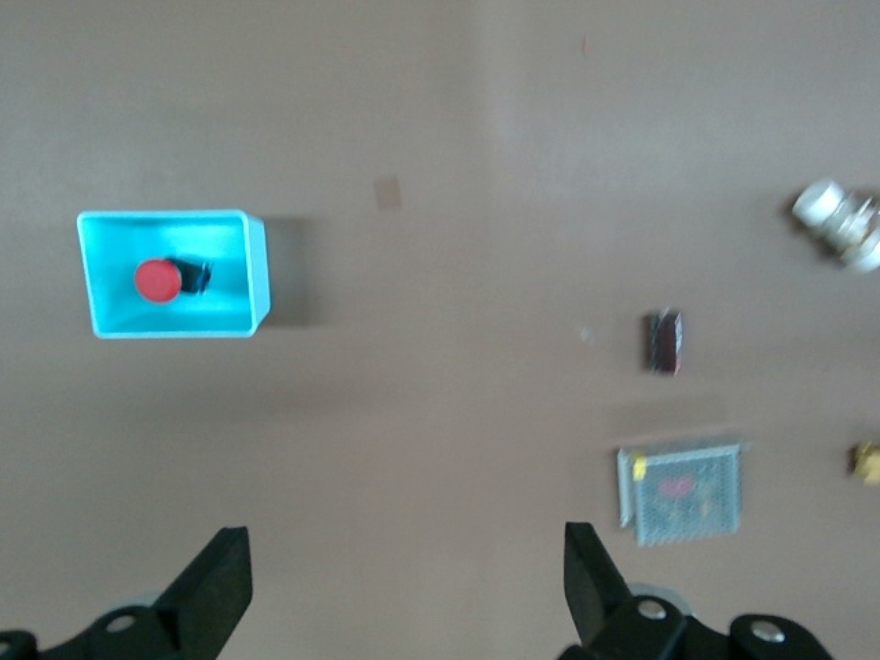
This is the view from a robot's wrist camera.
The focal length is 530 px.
I need the cyan box at (117, 239) at the white-capped fitting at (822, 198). Do I move it left or right in the picture?
right
Is the red button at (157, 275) less broad than 0.77 inches? True or false?
false
In this photo, with respect to the white-capped fitting, does the red button appear left or right?
left
